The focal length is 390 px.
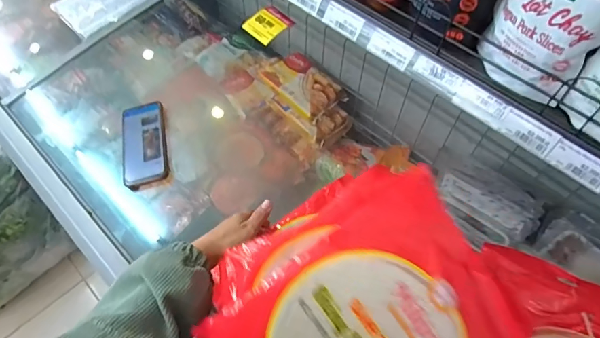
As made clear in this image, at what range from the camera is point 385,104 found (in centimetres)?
112.4

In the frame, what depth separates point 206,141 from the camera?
3.785 ft

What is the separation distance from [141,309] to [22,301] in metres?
1.31

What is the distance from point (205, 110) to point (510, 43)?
86.8 centimetres

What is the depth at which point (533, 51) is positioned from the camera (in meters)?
0.51

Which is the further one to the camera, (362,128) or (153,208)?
(362,128)

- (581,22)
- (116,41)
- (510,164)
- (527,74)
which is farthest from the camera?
(116,41)

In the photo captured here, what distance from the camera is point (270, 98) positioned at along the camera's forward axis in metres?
1.19

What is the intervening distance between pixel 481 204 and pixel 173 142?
2.659ft

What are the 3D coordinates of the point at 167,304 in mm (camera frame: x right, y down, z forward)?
(-139, 142, 412)

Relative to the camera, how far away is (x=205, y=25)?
1.40 meters

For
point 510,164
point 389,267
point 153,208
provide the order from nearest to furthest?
point 389,267 → point 510,164 → point 153,208

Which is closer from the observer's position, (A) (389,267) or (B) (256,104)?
(A) (389,267)

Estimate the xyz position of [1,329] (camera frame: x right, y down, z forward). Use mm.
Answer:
(-1027, 551, 1347)

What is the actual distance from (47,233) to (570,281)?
1447 millimetres

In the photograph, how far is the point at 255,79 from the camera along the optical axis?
1242mm

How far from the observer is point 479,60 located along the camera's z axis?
1.958 ft

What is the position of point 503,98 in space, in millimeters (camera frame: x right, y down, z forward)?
(294, -102, 565)

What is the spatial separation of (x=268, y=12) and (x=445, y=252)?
2.238 ft

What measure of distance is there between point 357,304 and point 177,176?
2.676 ft

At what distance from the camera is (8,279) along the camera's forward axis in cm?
128.2

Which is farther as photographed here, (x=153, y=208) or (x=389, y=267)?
(x=153, y=208)

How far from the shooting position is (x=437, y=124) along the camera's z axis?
101.7 cm
